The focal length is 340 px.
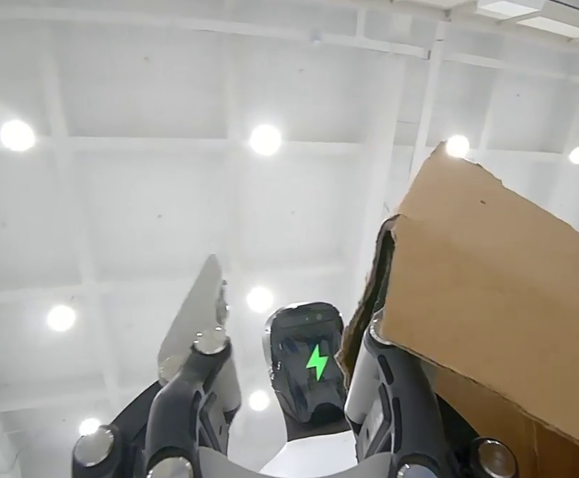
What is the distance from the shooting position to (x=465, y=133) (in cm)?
358.2

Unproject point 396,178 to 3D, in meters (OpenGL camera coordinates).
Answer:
(1.129, 0.630, -3.673)

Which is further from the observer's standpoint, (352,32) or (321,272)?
(321,272)

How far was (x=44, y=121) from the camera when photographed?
3256 mm

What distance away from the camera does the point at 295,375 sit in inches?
24.02

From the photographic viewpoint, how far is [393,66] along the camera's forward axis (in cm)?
335.1

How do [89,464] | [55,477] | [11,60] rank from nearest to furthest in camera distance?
[89,464] < [11,60] < [55,477]

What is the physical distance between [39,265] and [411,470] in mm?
4518

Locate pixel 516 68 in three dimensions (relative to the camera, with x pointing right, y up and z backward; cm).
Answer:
(235.1, 177.5, -339.9)

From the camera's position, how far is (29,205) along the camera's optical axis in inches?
137.34

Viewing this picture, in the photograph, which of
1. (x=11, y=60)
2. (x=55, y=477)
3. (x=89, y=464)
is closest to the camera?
(x=89, y=464)

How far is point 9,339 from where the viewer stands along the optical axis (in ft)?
12.744

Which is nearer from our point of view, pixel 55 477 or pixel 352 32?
pixel 352 32

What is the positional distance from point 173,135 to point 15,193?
5.416 feet

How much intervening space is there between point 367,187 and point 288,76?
4.457 feet

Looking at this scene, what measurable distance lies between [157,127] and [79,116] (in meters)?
0.701

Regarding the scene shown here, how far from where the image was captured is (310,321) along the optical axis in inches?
24.67

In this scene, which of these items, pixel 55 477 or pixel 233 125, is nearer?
pixel 233 125

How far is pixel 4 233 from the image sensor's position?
3.542 meters

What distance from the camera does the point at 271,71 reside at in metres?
3.357

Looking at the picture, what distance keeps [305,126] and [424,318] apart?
3629 millimetres

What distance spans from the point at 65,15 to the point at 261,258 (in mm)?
2847

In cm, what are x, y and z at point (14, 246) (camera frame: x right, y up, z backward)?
(-287.6, -9.6, -358.9)
